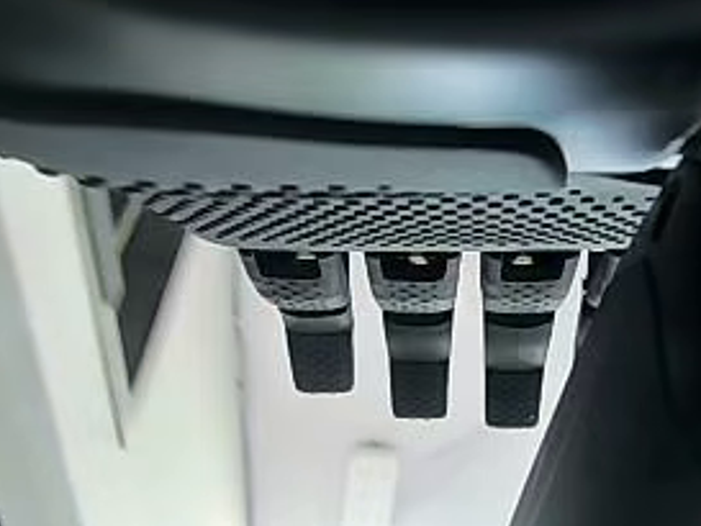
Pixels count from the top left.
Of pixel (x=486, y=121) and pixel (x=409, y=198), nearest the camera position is pixel (x=486, y=121).
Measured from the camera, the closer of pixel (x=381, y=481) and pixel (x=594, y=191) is pixel (x=594, y=191).
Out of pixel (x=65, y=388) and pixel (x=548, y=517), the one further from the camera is pixel (x=65, y=388).
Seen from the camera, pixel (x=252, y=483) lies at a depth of 107.0 centimetres.
